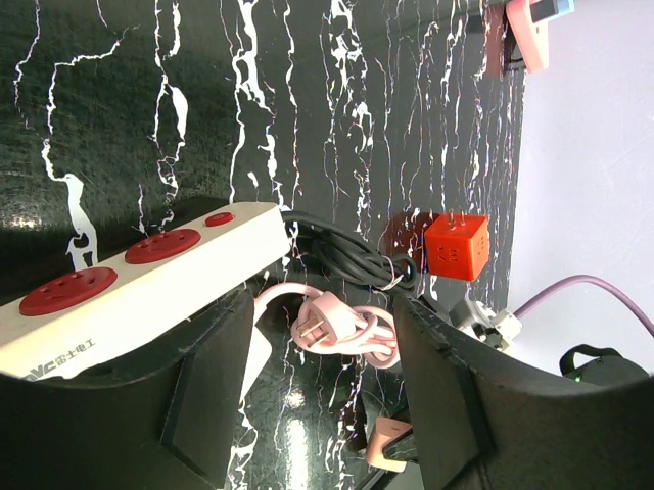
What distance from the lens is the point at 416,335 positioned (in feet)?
0.367

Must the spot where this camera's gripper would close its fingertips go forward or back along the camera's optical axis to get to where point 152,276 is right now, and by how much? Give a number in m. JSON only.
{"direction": "forward", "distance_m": 0.020}

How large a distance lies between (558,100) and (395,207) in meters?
0.584

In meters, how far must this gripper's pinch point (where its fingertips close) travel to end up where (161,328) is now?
0.077

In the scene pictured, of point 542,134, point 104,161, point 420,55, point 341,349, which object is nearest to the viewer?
point 104,161

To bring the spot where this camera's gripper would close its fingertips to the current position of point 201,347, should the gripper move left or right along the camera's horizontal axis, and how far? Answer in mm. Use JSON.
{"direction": "left", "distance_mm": 27}

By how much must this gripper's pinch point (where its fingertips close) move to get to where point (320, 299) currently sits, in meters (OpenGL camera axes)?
(-0.004, -0.017, -0.135)

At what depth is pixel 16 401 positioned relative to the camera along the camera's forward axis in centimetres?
4.1

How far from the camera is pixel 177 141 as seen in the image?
0.220 m

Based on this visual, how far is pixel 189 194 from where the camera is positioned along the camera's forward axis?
9.06 inches

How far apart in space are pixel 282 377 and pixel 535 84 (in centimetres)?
80.1

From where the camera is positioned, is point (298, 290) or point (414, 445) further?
point (414, 445)

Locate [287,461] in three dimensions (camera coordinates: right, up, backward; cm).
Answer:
(-3.4, -17.8, -33.0)

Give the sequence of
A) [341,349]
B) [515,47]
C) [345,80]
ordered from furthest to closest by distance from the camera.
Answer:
[515,47] > [345,80] > [341,349]

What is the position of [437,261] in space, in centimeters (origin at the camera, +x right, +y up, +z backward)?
(13.4, -1.6, -48.8)

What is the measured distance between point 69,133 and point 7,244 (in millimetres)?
55

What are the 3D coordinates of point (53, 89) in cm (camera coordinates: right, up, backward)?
(-12.0, 7.0, -17.2)

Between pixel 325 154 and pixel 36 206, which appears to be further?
pixel 325 154

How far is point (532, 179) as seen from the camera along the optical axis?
828 millimetres

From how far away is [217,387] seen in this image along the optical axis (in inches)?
4.05

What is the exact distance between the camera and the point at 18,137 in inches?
6.47

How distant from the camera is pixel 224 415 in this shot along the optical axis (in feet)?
0.364

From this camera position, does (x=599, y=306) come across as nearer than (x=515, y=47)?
No

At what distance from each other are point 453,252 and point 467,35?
296 millimetres

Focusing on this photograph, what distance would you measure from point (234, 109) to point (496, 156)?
1.831 ft

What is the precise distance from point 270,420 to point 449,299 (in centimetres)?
35.4

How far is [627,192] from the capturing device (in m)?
0.738
